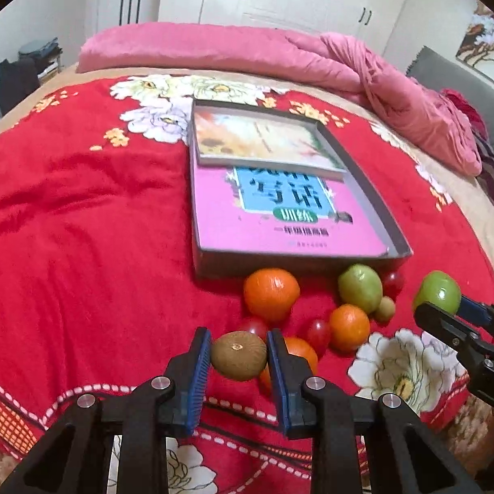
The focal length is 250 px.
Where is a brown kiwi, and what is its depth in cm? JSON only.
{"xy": [239, 355], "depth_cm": 10.6}
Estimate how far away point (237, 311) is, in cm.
18.8
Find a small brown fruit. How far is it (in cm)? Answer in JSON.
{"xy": [384, 308], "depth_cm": 21.1}
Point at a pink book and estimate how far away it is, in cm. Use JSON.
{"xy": [246, 232], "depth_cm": 22.5}
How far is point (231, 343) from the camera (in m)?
0.112
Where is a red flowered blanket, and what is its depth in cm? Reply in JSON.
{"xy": [63, 237], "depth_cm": 18.3}
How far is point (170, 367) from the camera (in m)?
0.089
